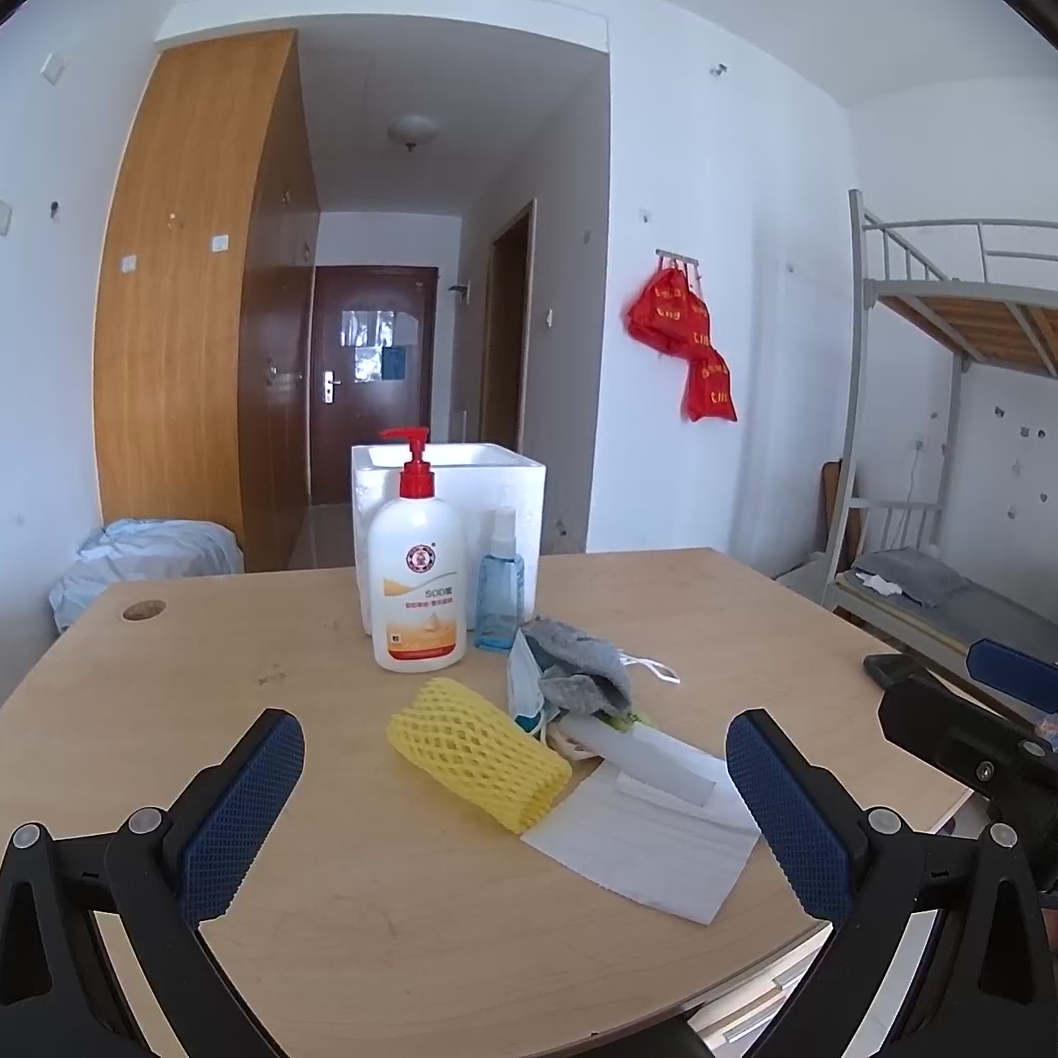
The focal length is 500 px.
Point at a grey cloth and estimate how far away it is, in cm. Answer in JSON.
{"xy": [585, 677], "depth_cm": 33.2}
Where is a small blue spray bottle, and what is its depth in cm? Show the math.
Location: (499, 603)
Edge pixels: (497, 650), (504, 507)
Size in the image = sqrt((504 - 497)**2 + (650 - 507)**2) = 143 px
True size ~ 12.9 cm
Depth = focal length * true size / size in the image = 500 * 12.9 / 143 = 45.1 cm
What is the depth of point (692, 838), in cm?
24.4
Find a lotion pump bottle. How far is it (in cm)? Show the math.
Location: (418, 533)
Edge pixels: (412, 428), (420, 672)
Size in the image = sqrt((420 - 412)**2 + (672 - 428)**2) = 244 px
True size ~ 19.7 cm
Depth = focal length * true size / size in the image = 500 * 19.7 / 244 = 40.4 cm
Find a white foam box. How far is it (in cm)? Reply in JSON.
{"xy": [480, 479], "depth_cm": 43.8}
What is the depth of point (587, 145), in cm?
152.3
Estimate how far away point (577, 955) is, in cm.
17.9
